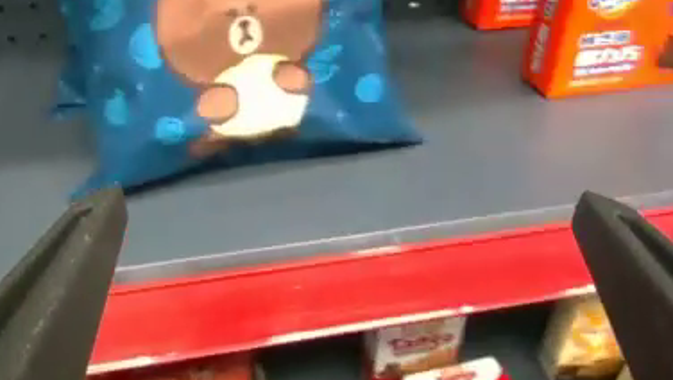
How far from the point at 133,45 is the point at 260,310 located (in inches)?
5.85

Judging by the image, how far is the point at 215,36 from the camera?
1.020 feet

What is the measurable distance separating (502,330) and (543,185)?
0.476 metres

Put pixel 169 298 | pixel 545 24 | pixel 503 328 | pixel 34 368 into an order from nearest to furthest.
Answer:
1. pixel 34 368
2. pixel 169 298
3. pixel 545 24
4. pixel 503 328

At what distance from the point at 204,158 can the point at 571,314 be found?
1.641 feet

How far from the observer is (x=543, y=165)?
34.9 cm

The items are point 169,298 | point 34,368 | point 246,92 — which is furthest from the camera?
point 246,92

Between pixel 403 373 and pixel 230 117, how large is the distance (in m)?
0.448

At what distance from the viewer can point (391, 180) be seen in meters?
0.338

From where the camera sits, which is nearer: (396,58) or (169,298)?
(169,298)

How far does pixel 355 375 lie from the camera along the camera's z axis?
2.304 feet

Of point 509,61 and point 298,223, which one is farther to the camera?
point 509,61

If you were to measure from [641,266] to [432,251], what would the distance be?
20.0 centimetres

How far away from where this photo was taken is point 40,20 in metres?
0.471

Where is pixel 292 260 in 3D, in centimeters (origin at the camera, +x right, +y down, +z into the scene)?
(-2.2, 3.5, 28.6)

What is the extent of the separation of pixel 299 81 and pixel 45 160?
6.57 inches

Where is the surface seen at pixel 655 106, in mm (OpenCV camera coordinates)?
(216, -56, 408)

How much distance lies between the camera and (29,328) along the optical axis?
0.265 feet

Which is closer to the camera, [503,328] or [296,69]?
[296,69]

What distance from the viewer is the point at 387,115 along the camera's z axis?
347mm

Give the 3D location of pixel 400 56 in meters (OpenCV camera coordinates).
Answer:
(0.050, -0.107, 0.482)

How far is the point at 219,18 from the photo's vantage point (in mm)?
308

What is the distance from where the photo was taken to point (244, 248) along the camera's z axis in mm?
288
